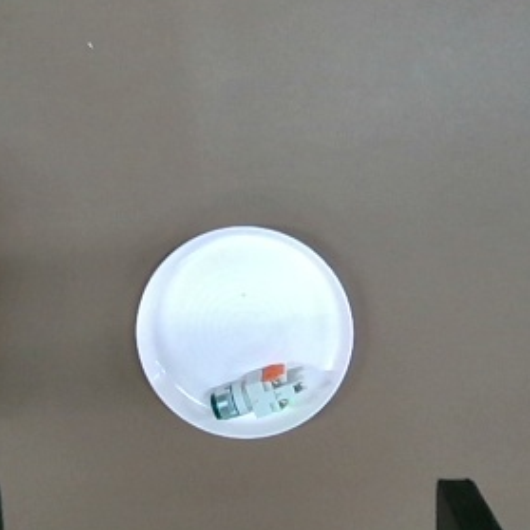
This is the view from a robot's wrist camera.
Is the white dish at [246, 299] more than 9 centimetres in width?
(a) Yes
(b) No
(a) Yes
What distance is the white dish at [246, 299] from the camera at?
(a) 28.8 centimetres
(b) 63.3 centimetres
(b) 63.3 centimetres
